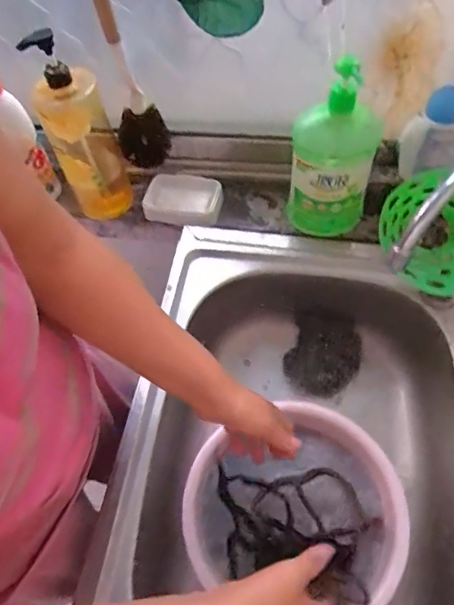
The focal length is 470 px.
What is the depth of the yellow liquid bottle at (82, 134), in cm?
73.9
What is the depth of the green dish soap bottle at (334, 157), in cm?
67.6
